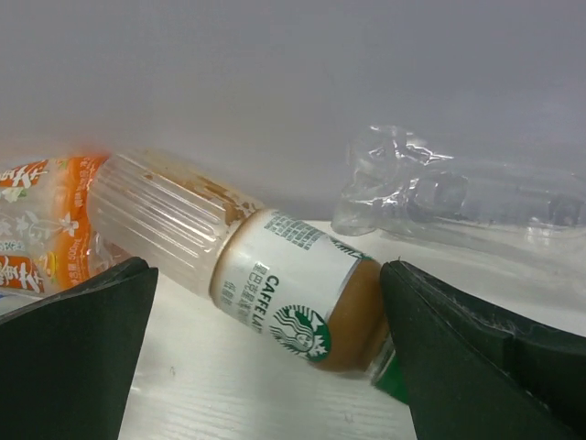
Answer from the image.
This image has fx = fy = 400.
1. What's the z-distance of the surface at x=318, y=258 from the camera in cm?
14.2cm
2. What depth does the camera see the surface at x=8, y=384 at in cm?
6.7cm
3. How far does the camera sit from the surface at x=406, y=145 in cm?
16.9cm
4. Between the surface at x=433, y=141 and the surface at x=548, y=206, what's the distance in cm?
5.4cm
5. The surface at x=8, y=384 to the surface at x=406, y=145, how far in cm?
15.3cm
6. Q: distance between the surface at x=318, y=258 and the surface at x=66, y=251 in cm?
15.2cm
7. What depth does the camera see the surface at x=548, y=206 at in cm?
16.6cm
8. Say the depth of the surface at x=433, y=141. In cm, please.
16.5cm
